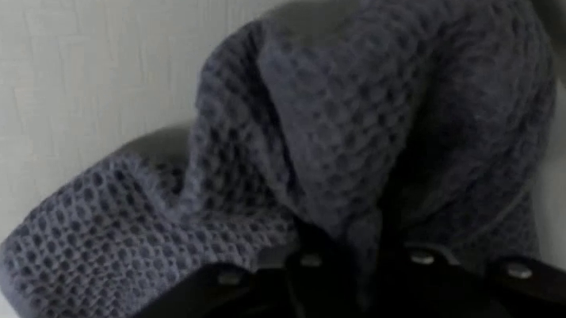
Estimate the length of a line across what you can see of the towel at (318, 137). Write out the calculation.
Physical size ~ 14.3 cm
Edges: (50, 196), (554, 87)
Size in pixels = sqrt((554 - 50)**2 + (196 - 87)**2) = 516 px
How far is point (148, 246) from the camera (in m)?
0.175
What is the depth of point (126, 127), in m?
0.177
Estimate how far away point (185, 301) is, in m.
0.113
